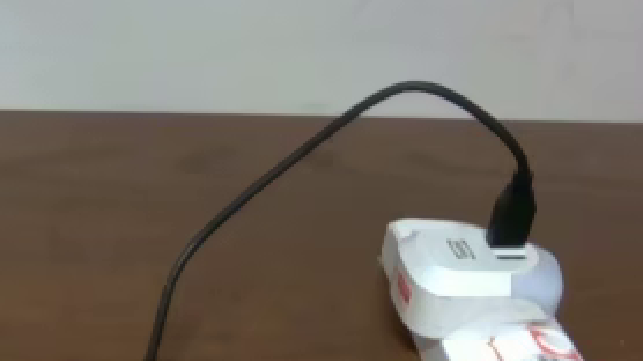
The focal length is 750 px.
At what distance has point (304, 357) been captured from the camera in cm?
36.1

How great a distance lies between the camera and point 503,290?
34.7cm

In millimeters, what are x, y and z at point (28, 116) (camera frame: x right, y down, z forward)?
(-231, -52, 570)

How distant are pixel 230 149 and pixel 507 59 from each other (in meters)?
0.229

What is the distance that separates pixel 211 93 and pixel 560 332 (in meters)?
0.331

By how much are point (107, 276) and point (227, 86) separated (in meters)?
0.242

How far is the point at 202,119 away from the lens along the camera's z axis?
0.597m

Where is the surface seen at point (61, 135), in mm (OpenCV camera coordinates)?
(-196, -35, 546)

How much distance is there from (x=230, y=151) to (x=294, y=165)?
0.049 meters

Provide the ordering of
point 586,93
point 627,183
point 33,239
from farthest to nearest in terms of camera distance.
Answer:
point 586,93 > point 627,183 > point 33,239

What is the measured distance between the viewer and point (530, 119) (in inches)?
25.84

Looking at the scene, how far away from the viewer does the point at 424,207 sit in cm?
50.9

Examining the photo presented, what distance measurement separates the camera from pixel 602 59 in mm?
643

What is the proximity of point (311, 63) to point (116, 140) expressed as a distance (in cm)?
16.2

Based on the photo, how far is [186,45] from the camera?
579 mm

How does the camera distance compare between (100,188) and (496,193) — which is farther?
(496,193)

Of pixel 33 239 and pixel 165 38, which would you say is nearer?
pixel 33 239

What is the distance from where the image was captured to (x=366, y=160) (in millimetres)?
562

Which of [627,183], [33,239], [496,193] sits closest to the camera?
[33,239]

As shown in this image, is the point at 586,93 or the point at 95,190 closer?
the point at 95,190

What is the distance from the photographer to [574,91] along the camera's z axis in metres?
0.652

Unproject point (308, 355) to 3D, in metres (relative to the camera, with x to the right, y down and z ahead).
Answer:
(-0.007, 0.084, 0.363)

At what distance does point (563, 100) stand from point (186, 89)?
298 mm
